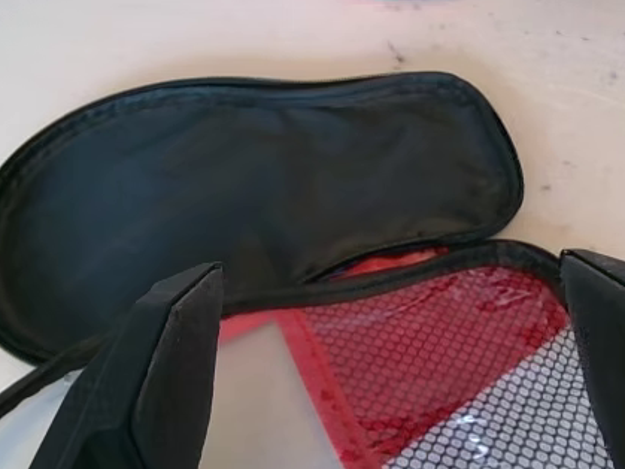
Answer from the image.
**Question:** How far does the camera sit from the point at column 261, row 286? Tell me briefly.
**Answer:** From where the picture was taken, the point at column 261, row 286 is about 0.256m away.

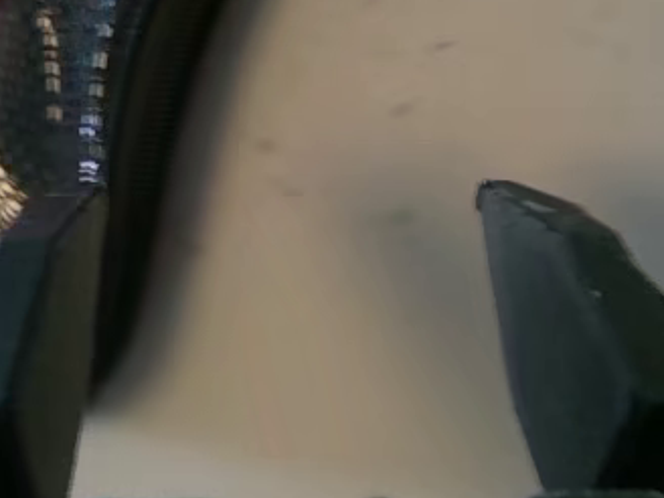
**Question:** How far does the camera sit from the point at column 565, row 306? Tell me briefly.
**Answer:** From where the picture was taken, the point at column 565, row 306 is about 0.099m away.

